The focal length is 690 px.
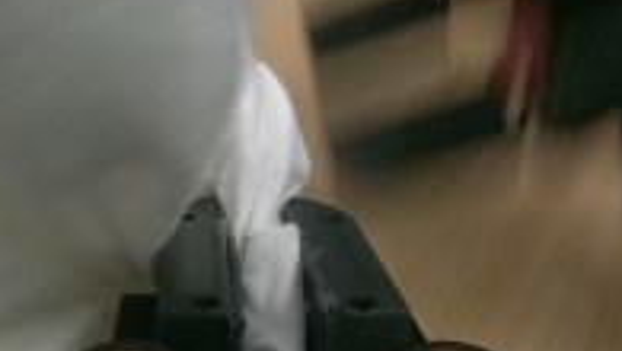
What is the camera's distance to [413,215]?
0.27 meters

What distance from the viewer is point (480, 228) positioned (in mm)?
271

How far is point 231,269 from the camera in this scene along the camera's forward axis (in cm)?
9.2

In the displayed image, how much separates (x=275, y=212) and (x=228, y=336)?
0.04 meters

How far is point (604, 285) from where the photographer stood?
0.870 feet

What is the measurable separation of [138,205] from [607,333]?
0.613 ft

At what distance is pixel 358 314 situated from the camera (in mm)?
77

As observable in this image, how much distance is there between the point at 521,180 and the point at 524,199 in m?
0.01

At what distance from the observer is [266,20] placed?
35.4 centimetres

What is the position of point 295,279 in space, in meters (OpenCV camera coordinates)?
(-0.002, 0.014, 0.093)

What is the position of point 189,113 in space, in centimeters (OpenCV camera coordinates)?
(-2.2, -1.1, 12.2)

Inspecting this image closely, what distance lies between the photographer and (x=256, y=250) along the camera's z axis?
98 millimetres

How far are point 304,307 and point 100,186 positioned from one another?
0.178ft

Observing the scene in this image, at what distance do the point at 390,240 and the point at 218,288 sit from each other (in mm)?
178

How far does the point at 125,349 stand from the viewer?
7.0 centimetres

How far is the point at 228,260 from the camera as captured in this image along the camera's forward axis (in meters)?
0.09

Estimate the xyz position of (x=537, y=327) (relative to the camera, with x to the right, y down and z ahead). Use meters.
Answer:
(0.074, 0.051, 0.244)

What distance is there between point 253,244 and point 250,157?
0.02 meters
